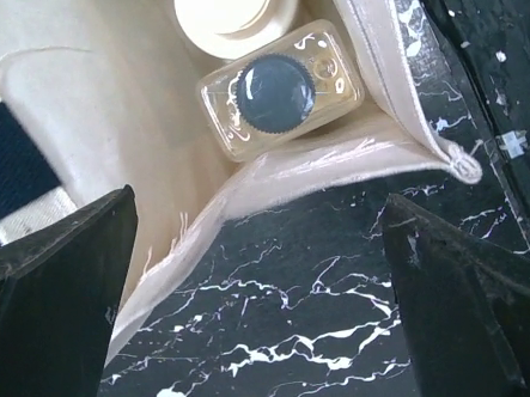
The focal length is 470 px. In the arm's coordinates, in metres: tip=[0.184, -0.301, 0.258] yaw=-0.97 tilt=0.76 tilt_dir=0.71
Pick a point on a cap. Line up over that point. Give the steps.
Cap: pixel (275, 86)
Where the gripper would land: (257, 206)
Error right in the picture ≈ 0.001 m
Error up in the picture ≈ 0.039 m
Picture right, in the arm's axes = (cos(yaw), sin(yaw)) = (cos(-0.97), sin(-0.97)) = (0.565, -0.825)
Picture up, in the arm's axes = (-sin(yaw), cos(yaw)) = (0.825, 0.565)
Move = error right * picture right + error up * picture up = 0.001 * (0.565, -0.825) + 0.039 * (0.825, 0.565) = (0.033, 0.021) m
Target = tip + move = (0.184, -0.301) + (0.033, 0.021) = (0.217, -0.280) m
Length of the move = sqrt(0.033^2 + 0.021^2) = 0.039 m
Already lined up (within 0.02 m)? 0.039 >= 0.02, so no
